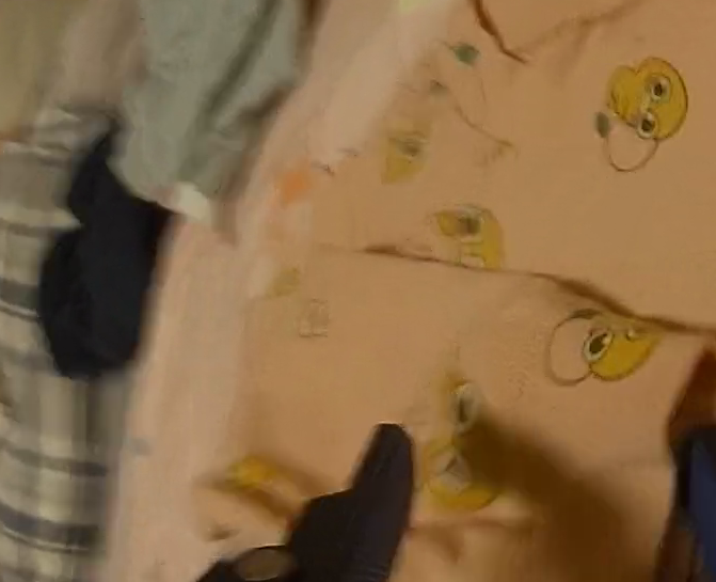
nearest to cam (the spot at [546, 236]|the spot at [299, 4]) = The spot at [546, 236].
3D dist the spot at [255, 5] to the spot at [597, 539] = 0.412 m.
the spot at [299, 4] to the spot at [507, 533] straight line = 0.385 m.
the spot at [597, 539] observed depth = 0.120 m.
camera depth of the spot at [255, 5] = 0.427 m.
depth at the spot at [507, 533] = 0.140 m.
